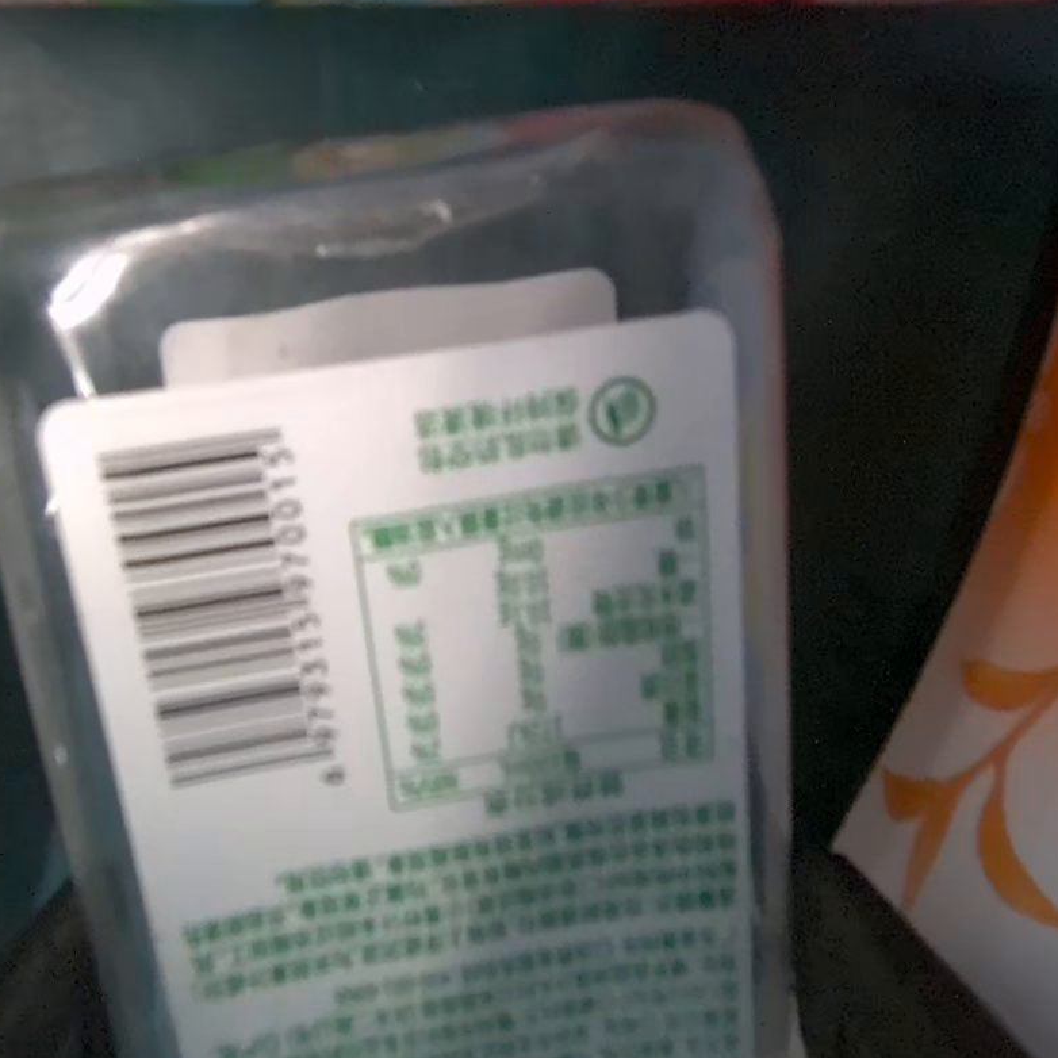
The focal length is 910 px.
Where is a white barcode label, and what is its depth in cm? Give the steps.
Location: (406, 568)
Edge pixels: (135, 869), (747, 781)
Size in pixels = √((747 - 135)² + (869 - 781)²) = 618 px
Real size ≈ 5.2 cm
Depth = focal length · real size / size in pixels = 910 · 5.2 / 618 = 7.7 cm
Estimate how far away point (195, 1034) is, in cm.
7.8
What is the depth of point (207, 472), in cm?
6.7
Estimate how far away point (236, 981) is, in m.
0.077
